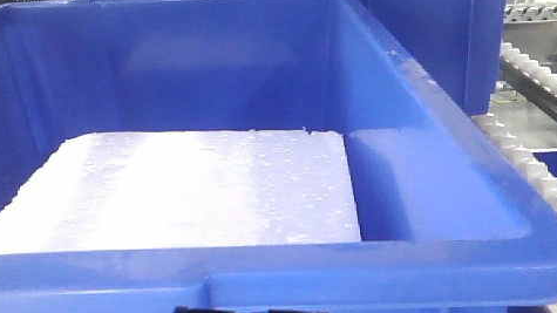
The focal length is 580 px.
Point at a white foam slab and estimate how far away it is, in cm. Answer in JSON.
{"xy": [169, 189], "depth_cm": 41.7}
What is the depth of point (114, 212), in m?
0.391
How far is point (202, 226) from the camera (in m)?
0.368
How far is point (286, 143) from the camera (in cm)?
48.3
